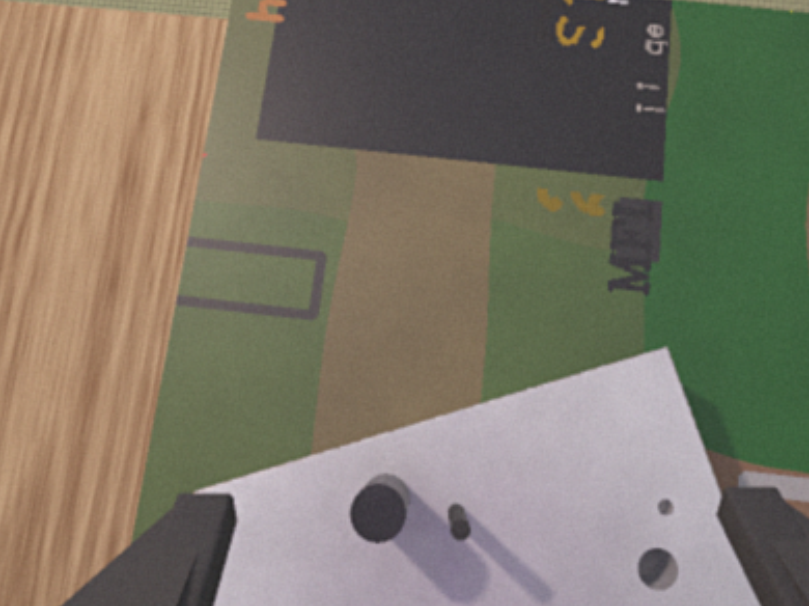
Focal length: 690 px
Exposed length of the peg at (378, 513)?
1 in.
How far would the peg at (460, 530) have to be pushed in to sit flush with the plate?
1 in.
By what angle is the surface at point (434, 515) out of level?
0 deg.
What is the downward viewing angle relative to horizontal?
81 deg.
